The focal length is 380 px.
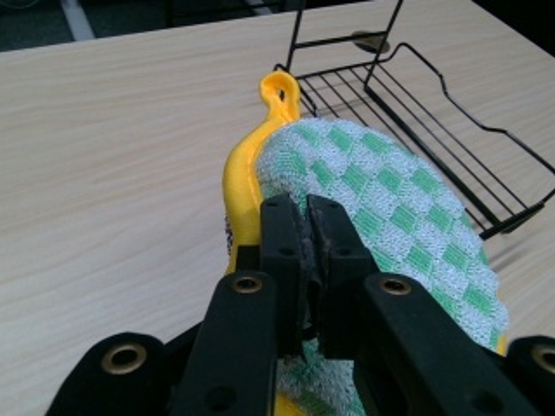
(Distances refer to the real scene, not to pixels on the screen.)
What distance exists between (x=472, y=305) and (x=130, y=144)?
0.876ft

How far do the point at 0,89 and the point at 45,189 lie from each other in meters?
0.121

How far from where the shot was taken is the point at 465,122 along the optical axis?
398 millimetres

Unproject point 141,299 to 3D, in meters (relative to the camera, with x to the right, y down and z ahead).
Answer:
(-0.085, 0.057, 0.233)

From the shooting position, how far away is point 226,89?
1.184 ft

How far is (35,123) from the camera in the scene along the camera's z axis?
296 mm

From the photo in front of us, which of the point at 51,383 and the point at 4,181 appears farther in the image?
the point at 4,181

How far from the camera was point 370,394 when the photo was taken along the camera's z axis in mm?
73

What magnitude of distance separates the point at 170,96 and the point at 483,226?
0.965ft

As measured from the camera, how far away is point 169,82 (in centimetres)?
35.2

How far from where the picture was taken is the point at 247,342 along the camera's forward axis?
58 millimetres

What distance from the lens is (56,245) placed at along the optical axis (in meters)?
0.242

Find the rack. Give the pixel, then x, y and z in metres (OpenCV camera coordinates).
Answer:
(457, 130), at (0.183, -0.079, 0.387)

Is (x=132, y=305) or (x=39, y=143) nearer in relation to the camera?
(x=132, y=305)

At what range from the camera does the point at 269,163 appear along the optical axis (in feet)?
0.456

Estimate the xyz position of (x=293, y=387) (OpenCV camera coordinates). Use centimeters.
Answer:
(0.4, 4.4, 9.3)

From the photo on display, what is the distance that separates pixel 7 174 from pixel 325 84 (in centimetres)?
29.4

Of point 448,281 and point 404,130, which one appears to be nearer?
point 448,281
